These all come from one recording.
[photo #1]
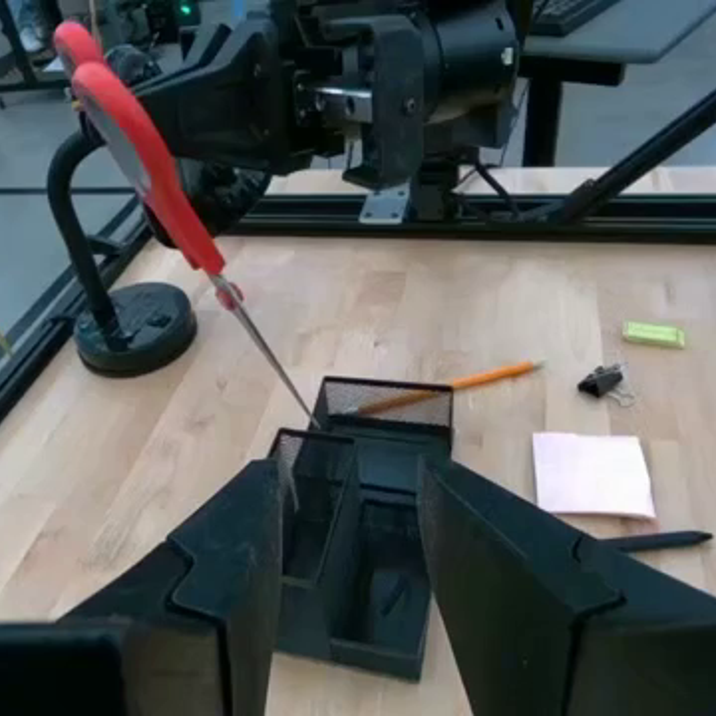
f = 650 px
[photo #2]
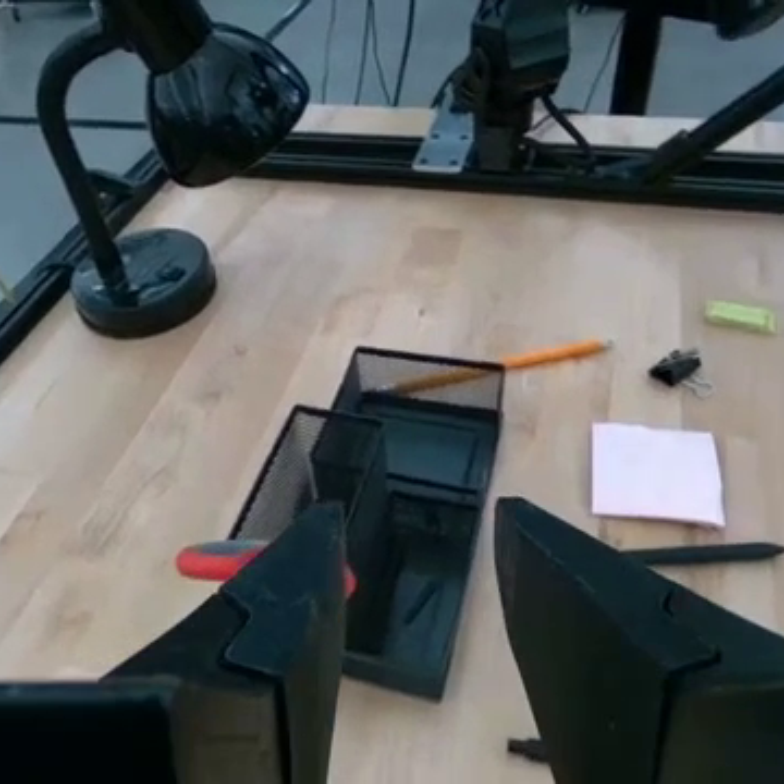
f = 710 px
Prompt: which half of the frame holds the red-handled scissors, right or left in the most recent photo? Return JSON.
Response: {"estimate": "left"}

